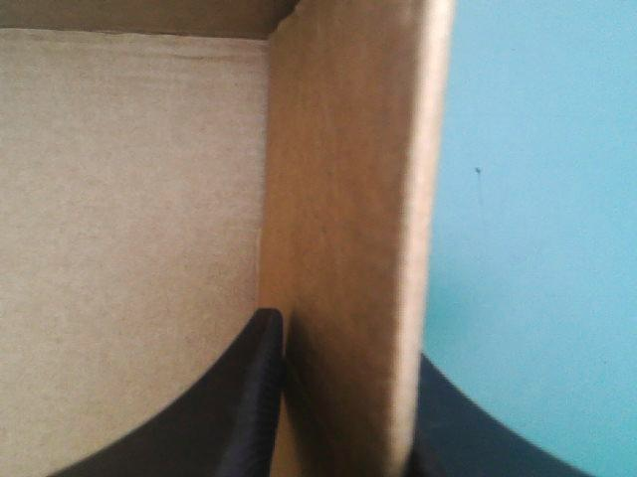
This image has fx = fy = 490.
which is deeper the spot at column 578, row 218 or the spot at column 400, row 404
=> I think the spot at column 578, row 218.
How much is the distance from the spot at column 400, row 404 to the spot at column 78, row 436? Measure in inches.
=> 5.5 inches or so.
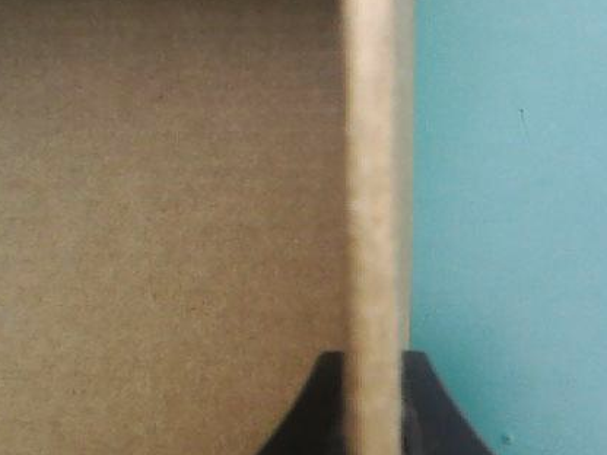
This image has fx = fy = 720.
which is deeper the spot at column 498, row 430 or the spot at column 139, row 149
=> I think the spot at column 498, row 430.
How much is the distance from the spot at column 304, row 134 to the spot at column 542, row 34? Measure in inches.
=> 10.7 inches or so.
